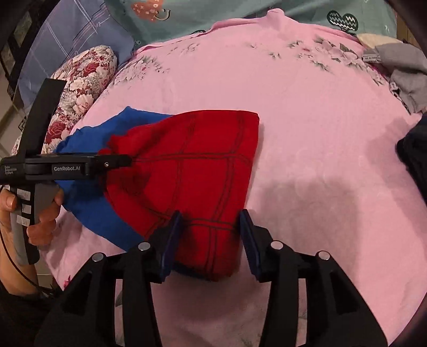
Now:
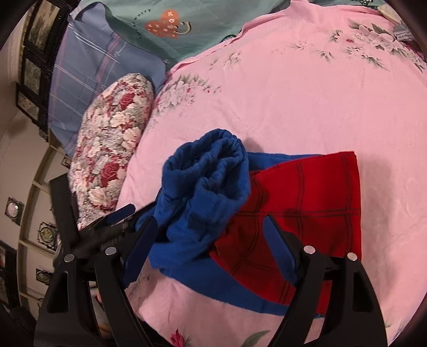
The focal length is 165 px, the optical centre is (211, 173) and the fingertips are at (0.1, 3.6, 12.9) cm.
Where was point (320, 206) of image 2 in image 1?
[203, 149]
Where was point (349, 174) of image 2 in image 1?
[243, 127]
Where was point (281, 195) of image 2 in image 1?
[170, 139]
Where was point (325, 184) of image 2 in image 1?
[214, 132]
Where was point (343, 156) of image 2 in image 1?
[242, 113]
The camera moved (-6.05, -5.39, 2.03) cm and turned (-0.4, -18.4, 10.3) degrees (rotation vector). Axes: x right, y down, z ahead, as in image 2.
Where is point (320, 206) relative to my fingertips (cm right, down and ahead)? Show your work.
Match in image 1: (203, 149)
Lens distortion: too large to triangulate
Depth by eye ≈ 12.2 cm
Right of the camera ≈ 9.8 cm
Down from the camera ≈ 2.9 cm
Offset = (right, down, depth) - fingertips = (9.8, 2.9, 12.2) - (0.1, 3.6, 12.9) = (9.7, -0.7, -0.7) cm
If I closed now, would that point be between the fingertips? no
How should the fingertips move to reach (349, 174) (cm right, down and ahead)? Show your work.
Match in image 1: (243, 127)
Lens distortion: large, but it mostly cancels out here
Corrected for the turn = (243, 127) rotated by (0.4, 18.4, -10.3) degrees = (293, 110)
Parallax in y = 110 - 174 = -64 px
Pixels from centre = 110 - 173 = -63 px
Depth = (focal length × move down - pixels from centre × move ahead) / parallax = (165 × (-5.39) - (-63) × 2.03) / (-64) = (-889.35 - (-127.89)) / (-64) = -761.46 / (-64) = 11.9 cm
Right of the camera ≈ 13.6 cm
Down from the camera ≈ 0.0 cm
Offset = (right, down, depth) - fingertips = (13.6, 0.0, 11.9) - (0.1, 3.6, 12.9) = (13.5, -3.6, -1.0) cm
If I closed now, would that point be between the fingertips? no
